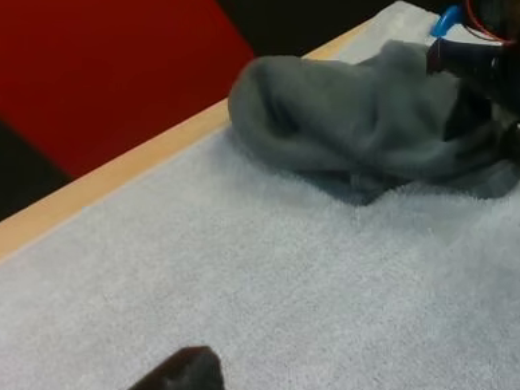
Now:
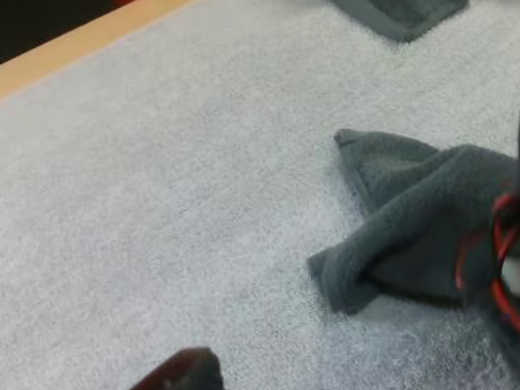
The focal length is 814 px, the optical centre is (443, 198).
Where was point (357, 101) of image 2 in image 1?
[317, 273]
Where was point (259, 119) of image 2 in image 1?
[214, 302]
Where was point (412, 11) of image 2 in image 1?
[367, 173]
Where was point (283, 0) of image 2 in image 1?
[234, 169]
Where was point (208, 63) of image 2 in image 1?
[157, 243]
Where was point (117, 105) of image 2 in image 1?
[60, 297]
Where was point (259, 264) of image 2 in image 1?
out of view
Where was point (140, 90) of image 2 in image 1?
[84, 279]
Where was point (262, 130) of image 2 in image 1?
[217, 314]
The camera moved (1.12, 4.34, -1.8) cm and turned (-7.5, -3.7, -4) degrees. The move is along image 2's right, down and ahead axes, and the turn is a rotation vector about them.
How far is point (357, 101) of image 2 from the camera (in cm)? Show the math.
Same point in image 1: (317, 273)
Lens distortion: small
With the camera's turn undone = (317, 273) rotated by (7.5, 3.7, 4) degrees = (370, 159)
Disparity in y = 159 - 101 = 58 px
Pixels from centre = 159 - 198 = -39 px
Depth = (focal length · move down - pixels from centre · move ahead) / disparity = (814 · 4.34 - (-39) · (-1.8)) / 58 = (3532.76 - 70.2) / 58 = 3462.56 / 58 = 59.7 cm
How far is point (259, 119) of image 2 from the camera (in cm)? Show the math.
Same point in image 1: (214, 302)
Lens distortion: small
With the camera's turn undone = (214, 302) rotated by (7.5, 3.7, 4) degrees = (268, 180)
Disparity in y = 180 - 119 = 61 px
Pixels from centre = 180 - 198 = -18 px
Depth = (focal length · move down - pixels from centre · move ahead) / disparity = (814 · 4.34 - (-18) · (-1.8)) / 61 = (3532.76 - 32.4) / 61 = 3500.36 / 61 = 57.4 cm
